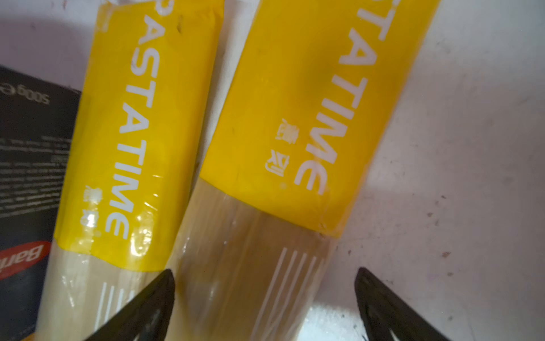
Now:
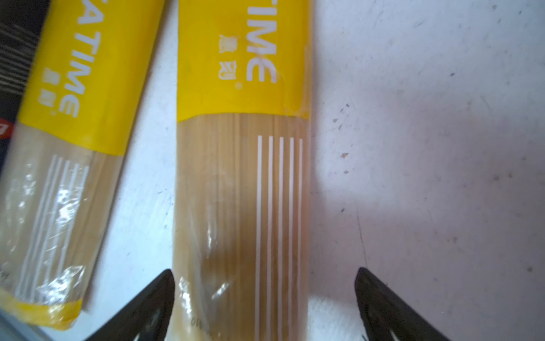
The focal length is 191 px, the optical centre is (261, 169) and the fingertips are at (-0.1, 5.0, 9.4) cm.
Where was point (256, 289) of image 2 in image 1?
out of view
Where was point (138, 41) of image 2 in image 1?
[187, 141]
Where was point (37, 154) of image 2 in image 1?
[81, 281]
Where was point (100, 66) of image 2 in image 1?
[148, 177]
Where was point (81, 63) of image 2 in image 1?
[127, 176]
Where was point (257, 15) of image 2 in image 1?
[330, 111]
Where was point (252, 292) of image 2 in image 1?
out of view
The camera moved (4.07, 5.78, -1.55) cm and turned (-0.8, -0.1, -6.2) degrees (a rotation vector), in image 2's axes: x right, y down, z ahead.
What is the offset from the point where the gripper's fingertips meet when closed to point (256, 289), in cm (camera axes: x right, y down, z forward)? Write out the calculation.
In image 1: out of view, so can't triangulate
Depth by eye: about 9.2 cm
Right of the camera: about -0.2 cm
Down from the camera: about 5.4 cm
From the fingertips = (right, down, depth) - fingertips = (-0.2, 5.4, 9.2) - (-0.1, 5.0, 9.4) = (-0.1, 0.4, -0.2) cm
Between the fingers? yes
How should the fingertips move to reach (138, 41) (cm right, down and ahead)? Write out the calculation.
In image 1: (187, 141)
Lens distortion: small
Without the rotation = (187, 141) rotated by (0.8, 0.1, 6.2) degrees = (191, 130)
Parallax in y = 130 - 41 = 89 px
Pixels from centre = 130 - 169 = -39 px
Depth = (focal length * move down - pixels from centre * move ahead) / parallax = (191 * 5.78 - (-39) * (-1.55)) / 89 = (1103.98 - 60.45) / 89 = 1043.53 / 89 = 11.7 cm
Right of the camera: about -7.5 cm
Down from the camera: about -7.4 cm
From the fingertips = (right, down, depth) - fingertips = (-7.5, -7.4, 11.7) - (-0.1, 5.0, 9.4) = (-7.4, -12.4, 2.3) cm
Between the fingers? no
